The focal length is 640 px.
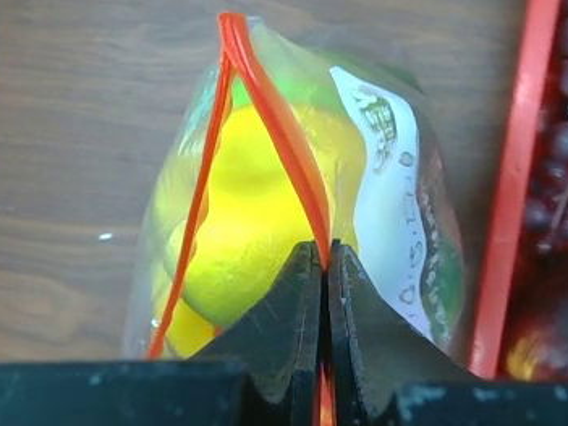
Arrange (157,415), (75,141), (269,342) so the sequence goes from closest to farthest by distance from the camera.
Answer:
(157,415)
(269,342)
(75,141)

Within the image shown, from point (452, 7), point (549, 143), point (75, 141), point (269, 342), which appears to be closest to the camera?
point (269, 342)

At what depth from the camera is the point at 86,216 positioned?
43.7cm

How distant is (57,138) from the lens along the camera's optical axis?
0.436 meters

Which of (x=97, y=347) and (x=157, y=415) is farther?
(x=97, y=347)

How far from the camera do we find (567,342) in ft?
0.982

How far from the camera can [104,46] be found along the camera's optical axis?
42.0cm

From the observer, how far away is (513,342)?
0.314m

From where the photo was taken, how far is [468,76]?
0.366 meters

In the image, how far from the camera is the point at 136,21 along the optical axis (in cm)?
41.3

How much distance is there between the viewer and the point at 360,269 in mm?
122

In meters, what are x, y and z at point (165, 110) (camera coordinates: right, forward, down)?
(-0.076, 0.415, -0.066)

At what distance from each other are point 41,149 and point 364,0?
0.237 m

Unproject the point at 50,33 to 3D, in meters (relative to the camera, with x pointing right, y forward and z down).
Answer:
(-0.155, 0.428, -0.120)

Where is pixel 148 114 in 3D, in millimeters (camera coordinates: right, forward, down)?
(-88, 418, -64)

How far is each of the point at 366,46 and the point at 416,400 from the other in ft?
1.199

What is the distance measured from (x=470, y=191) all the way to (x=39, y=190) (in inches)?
11.22

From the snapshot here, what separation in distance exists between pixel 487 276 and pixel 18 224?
1.040 ft

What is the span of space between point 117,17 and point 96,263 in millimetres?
163

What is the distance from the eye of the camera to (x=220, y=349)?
8.7 centimetres

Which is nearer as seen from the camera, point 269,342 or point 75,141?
point 269,342

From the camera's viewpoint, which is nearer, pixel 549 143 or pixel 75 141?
pixel 549 143

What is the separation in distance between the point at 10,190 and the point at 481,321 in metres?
0.324
